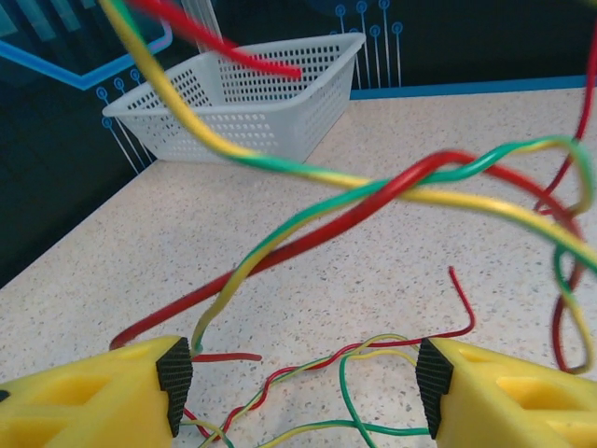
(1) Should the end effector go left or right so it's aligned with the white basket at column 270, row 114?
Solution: Left.
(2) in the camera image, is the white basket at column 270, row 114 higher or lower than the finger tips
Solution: Higher.
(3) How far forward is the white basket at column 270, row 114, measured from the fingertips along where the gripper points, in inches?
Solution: 13.7 inches.
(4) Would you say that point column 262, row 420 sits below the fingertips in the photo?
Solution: Yes.
